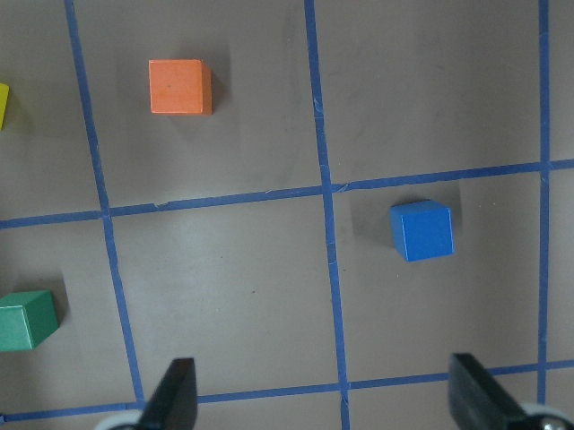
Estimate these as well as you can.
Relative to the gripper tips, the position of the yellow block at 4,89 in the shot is higher.
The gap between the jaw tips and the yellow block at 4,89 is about 17.5 inches.
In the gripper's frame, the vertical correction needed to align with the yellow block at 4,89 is 6.2 inches up.
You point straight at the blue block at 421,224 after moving 4.7 inches to the right and 0.8 inches up.
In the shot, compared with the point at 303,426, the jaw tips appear higher.
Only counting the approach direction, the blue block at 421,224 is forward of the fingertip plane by 10.1 inches.
